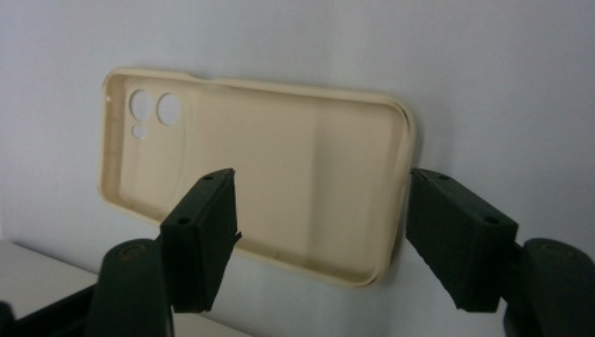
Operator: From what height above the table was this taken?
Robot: The camera is at 0.129 m.
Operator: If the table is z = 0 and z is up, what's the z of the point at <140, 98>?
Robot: It's 0.000 m up.
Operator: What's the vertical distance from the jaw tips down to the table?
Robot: The drop is 0.023 m.
